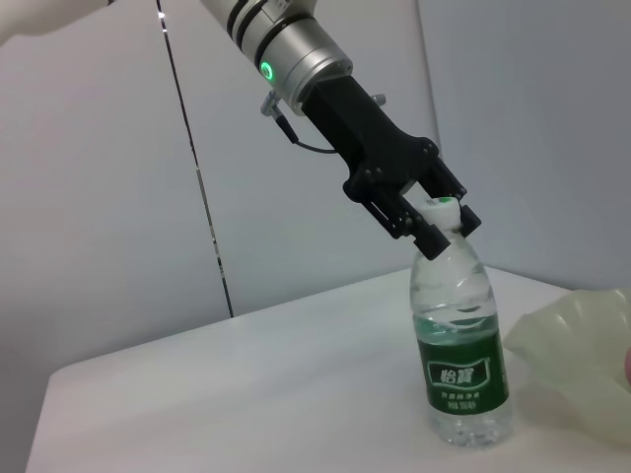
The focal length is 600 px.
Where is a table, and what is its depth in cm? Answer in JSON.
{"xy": [246, 393], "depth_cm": 59.3}
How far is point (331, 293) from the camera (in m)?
0.873
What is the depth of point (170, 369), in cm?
69.7
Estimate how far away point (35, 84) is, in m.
0.737
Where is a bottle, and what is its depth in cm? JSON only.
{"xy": [459, 335], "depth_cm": 41.7}
